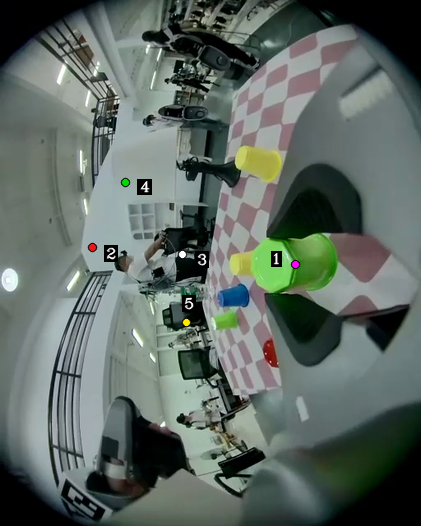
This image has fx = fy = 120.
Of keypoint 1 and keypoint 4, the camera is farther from keypoint 4.
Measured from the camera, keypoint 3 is 9.9 ft away.
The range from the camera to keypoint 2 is 8.3 ft.
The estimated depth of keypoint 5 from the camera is 6.5 ft.
